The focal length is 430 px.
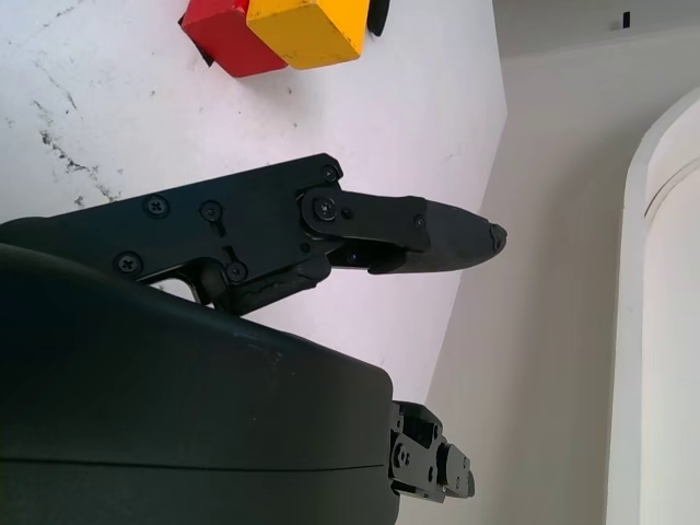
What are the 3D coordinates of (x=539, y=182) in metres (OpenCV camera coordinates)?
(0.556, -0.252, 1.317)

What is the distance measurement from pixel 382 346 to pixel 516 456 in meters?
0.536

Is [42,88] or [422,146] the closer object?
[42,88]

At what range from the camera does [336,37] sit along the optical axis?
22.6cm

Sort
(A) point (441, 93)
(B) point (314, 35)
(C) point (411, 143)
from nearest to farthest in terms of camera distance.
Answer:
(B) point (314, 35) → (C) point (411, 143) → (A) point (441, 93)

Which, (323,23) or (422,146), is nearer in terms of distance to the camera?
(323,23)

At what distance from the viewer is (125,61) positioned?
22.2cm

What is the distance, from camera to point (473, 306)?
1109 mm

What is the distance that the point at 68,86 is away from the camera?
0.199 meters

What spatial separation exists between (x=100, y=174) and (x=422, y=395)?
586 mm

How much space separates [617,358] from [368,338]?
0.488 m

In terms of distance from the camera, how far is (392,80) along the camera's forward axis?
0.495 m

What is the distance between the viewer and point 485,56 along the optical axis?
0.853 meters

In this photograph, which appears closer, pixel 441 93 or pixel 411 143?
pixel 411 143

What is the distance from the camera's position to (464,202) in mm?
797

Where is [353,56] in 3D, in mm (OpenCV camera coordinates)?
(-3, -117, 240)

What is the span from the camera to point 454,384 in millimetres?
1001

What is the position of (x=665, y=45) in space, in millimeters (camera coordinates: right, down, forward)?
(1124, -802, 1562)

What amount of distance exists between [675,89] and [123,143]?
1.729m

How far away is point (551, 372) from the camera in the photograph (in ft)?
3.117

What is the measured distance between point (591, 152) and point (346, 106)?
1.195 metres

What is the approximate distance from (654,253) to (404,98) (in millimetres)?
879

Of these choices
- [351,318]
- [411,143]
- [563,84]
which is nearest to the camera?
[351,318]
